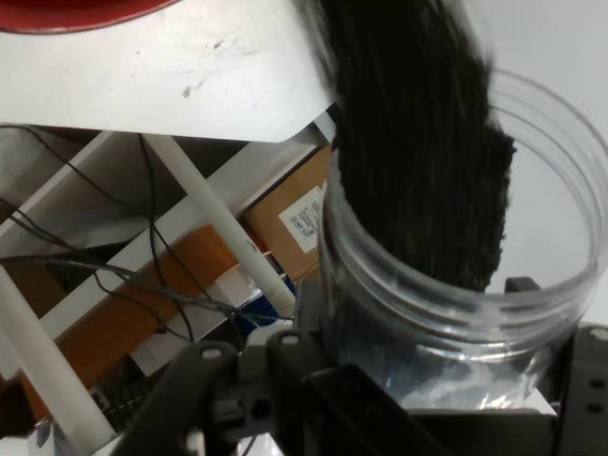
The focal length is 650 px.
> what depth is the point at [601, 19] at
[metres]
0.845 m
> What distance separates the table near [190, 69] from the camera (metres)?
0.425 m
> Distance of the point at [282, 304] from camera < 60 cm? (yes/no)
no
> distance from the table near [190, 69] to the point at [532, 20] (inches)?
24.7 in
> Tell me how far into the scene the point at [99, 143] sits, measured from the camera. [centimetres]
126.7 cm
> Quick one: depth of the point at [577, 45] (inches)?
34.1 in
